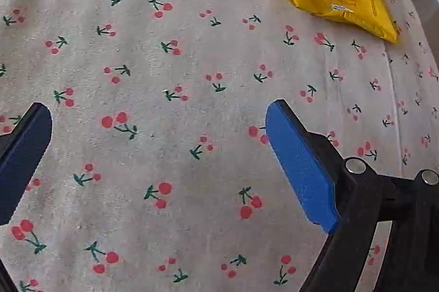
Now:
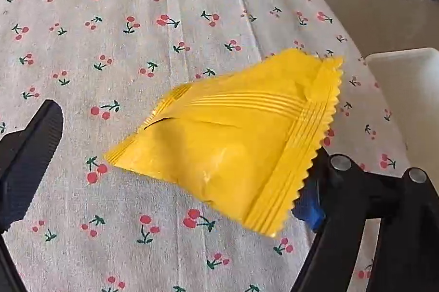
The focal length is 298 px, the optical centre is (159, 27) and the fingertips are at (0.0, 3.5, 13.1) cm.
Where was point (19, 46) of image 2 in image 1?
[159, 27]
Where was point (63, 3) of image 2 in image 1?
out of view
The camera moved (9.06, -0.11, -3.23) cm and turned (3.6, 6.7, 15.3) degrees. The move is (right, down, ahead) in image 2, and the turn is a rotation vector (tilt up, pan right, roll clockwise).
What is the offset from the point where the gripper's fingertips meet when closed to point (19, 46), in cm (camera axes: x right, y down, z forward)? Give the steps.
Same point in image 1: (159, 27)
Lens distortion: too large to triangulate
Depth by eye ≈ 21.5 cm
Right of the camera ≈ -11.0 cm
Down from the camera ≈ 1.5 cm
Offset = (right, down, depth) - fingertips = (-11.0, 1.5, 21.5) - (0.0, 3.5, 13.1) = (-11.0, -2.0, 8.4) cm
Is that point where the fingertips would close? no
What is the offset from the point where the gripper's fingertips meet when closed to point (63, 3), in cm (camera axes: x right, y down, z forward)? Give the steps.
Same point in image 1: out of view, so can't triangulate
Depth by eye ≈ 24.6 cm
Right of the camera ≈ -8.2 cm
Down from the camera ≈ -2.1 cm
Offset = (right, down, depth) - fingertips = (-8.2, -2.1, 24.6) - (0.0, 3.5, 13.1) = (-8.2, -5.6, 11.5) cm
Is that point where the fingertips would close? no
